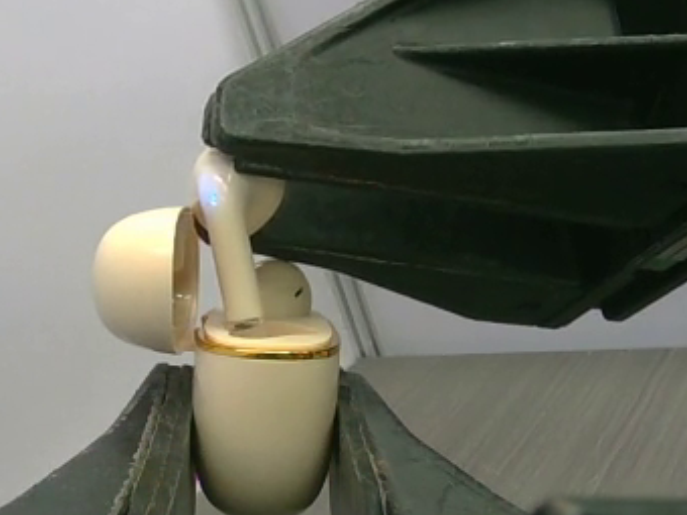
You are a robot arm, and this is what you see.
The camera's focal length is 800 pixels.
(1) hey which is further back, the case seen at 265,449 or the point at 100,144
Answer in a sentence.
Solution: Given the case seen at 265,449 and the point at 100,144, the farther one from the lens is the point at 100,144.
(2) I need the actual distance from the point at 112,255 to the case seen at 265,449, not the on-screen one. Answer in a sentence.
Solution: Between the point at 112,255 and the case seen at 265,449, the distance is 3.6 cm.
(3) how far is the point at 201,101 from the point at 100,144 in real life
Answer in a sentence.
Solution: The real-world distance between the point at 100,144 and the point at 201,101 is approximately 16.1 cm.
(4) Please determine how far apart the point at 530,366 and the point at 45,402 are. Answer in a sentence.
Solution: Measured point to point, the point at 530,366 and the point at 45,402 are 51.9 cm apart.
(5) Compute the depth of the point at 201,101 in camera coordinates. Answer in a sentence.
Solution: From where the picture was taken, the point at 201,101 is about 96.4 cm away.
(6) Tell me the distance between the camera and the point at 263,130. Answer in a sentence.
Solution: Relative to the camera, the point at 263,130 sits at a depth of 11.8 cm.
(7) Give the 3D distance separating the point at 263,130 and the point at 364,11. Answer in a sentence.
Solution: As the crow flies, the point at 263,130 to the point at 364,11 is 3.1 cm.
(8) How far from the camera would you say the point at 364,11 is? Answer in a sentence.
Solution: Looking through the camera, the point at 364,11 is about 13.4 cm away.
